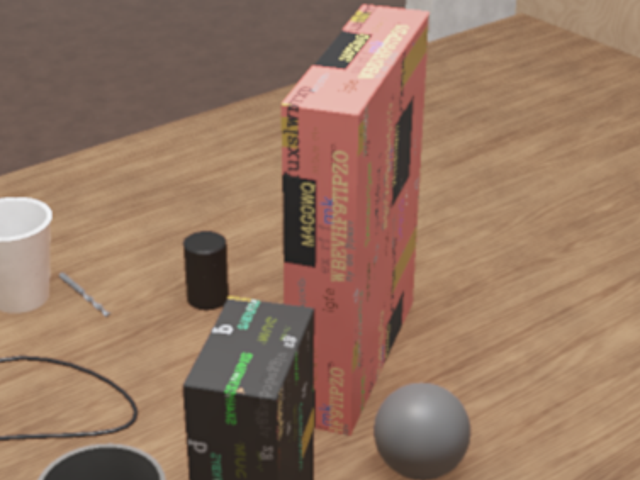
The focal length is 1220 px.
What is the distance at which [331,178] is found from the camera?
0.834m

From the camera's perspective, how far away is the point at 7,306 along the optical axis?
1.082 m

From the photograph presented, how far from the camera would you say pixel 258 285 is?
3.700 ft

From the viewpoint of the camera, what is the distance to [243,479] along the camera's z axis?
739 mm

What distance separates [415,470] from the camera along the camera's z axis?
869 millimetres

